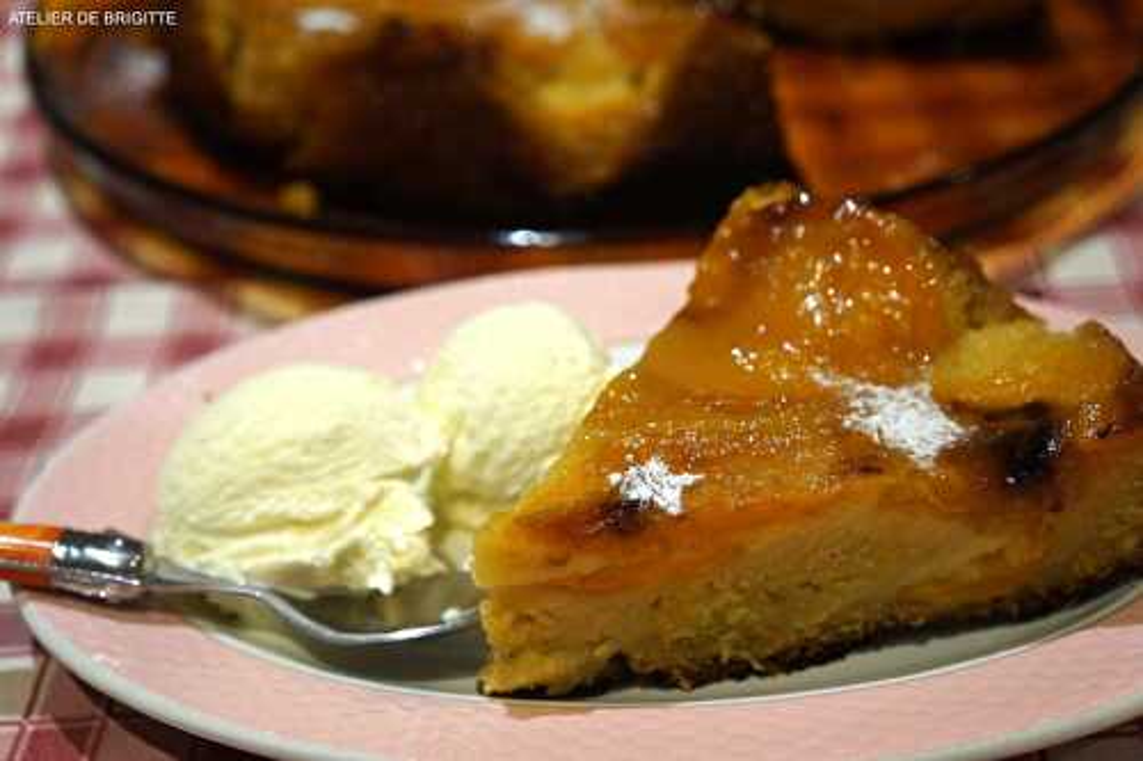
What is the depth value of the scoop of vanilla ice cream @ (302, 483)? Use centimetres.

I'd estimate 39.2 centimetres.

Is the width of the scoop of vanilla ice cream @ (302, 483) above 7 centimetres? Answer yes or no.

No.

